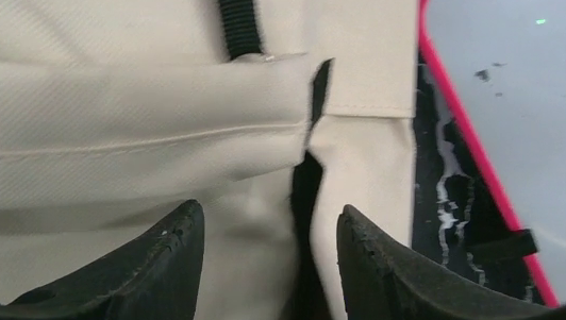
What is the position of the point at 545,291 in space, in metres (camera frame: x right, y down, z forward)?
(0.139, 0.070, 0.244)

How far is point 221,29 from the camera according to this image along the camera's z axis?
14.7 centimetres

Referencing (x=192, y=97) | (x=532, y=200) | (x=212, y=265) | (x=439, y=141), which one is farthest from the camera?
(x=439, y=141)

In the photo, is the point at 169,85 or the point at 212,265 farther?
the point at 212,265

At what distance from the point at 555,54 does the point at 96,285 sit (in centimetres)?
20.5

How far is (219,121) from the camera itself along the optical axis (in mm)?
119

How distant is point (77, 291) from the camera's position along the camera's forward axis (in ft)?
0.251

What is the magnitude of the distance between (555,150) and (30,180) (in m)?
0.217

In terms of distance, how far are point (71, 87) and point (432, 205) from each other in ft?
0.663

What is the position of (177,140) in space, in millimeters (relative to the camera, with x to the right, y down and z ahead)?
(-26, -5, 113)

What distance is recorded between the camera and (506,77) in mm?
210

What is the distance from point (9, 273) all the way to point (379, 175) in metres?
0.130

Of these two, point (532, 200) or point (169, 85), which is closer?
point (169, 85)

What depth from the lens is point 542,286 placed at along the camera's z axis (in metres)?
0.243

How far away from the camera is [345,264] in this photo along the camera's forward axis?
0.128 meters

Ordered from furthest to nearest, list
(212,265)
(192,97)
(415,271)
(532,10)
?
(532,10) > (212,265) > (192,97) > (415,271)

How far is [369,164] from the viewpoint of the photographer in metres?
0.180

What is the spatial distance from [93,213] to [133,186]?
0.049 ft

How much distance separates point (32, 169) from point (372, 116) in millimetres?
122

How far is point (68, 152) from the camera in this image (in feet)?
0.323

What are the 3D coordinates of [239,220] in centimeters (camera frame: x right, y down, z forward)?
(-1.5, 2.1, 16.1)

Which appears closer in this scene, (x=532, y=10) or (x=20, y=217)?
(x=20, y=217)

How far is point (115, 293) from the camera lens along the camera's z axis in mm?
76
